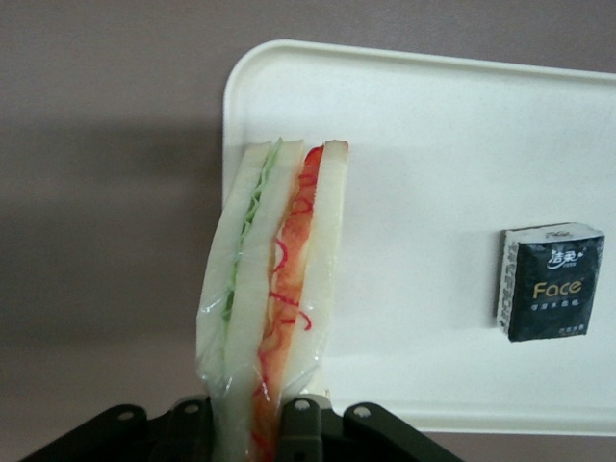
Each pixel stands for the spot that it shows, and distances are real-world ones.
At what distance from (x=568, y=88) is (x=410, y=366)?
0.214 m

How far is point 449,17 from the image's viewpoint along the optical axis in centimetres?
21.1

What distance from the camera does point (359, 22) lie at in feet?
0.690

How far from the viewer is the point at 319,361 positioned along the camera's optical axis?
0.396 feet

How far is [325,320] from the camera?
0.420 feet

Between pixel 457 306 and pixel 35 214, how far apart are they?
29.3 centimetres

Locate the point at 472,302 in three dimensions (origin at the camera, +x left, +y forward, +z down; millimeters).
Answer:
(-117, 270, 49)

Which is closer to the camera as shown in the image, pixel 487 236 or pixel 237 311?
pixel 237 311

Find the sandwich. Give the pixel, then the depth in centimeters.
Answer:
(274, 289), 13.0 centimeters

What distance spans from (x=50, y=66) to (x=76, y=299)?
150 millimetres

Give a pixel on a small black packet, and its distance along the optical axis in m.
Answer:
(552, 283), 0.240 m

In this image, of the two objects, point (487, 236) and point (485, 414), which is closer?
point (487, 236)

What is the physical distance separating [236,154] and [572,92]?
0.683ft

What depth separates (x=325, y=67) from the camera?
21.6 centimetres

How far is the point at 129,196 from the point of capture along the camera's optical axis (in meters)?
0.238

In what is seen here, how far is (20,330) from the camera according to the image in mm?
265

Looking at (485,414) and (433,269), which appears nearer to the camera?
(433,269)

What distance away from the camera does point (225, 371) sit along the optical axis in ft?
0.380

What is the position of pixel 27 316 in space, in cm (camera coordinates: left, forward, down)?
(20.0, 26.2, 5.7)
